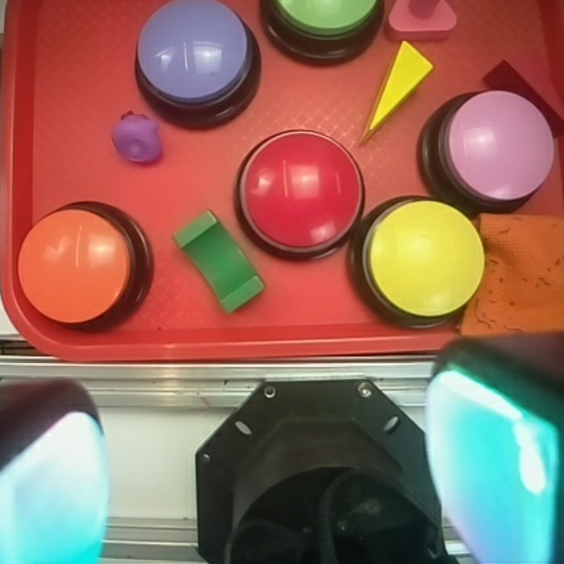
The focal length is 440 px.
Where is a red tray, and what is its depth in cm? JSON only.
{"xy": [71, 5], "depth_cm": 31.5}
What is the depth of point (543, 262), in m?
0.269
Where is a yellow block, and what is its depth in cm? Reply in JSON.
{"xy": [401, 83], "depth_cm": 27.7}
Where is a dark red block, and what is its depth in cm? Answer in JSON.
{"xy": [527, 87], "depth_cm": 27.9}
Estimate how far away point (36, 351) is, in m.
0.303
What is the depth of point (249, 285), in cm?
29.1
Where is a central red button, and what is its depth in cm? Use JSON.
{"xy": [301, 192], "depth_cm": 27.6}
